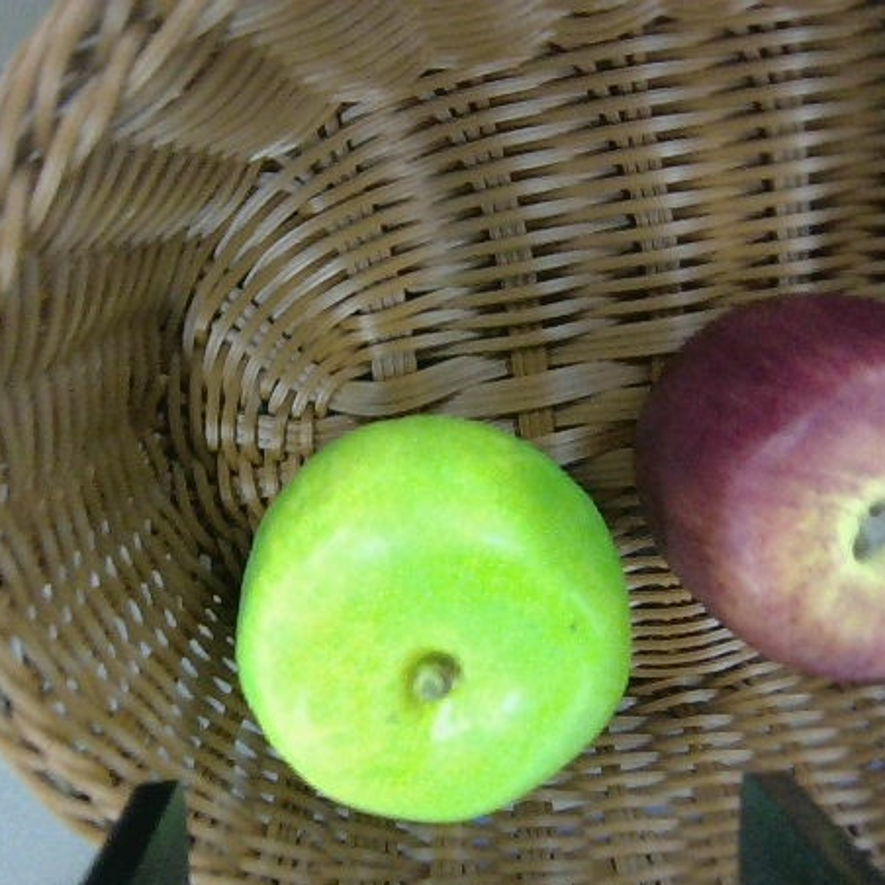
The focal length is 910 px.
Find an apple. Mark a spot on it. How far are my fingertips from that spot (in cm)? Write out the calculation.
Where the fingertips would meet: pixel (456, 797), depth ≈ 16.0 cm
Apple: pixel (431, 654), depth ≈ 17.7 cm
Forward = object depth - fingertip depth = 17.7 - 16.0 = 1.7 cm
Right of the fingertips ≈ -0.4 cm
Down from the fingertips ≈ -2.2 cm
Total distance = √(forward² + right² + down²) = √(1.7² + (-0.4)² + (-2.2)²) = 2.8 cm
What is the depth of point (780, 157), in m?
0.212
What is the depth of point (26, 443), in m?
0.176
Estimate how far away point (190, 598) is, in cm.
23.1
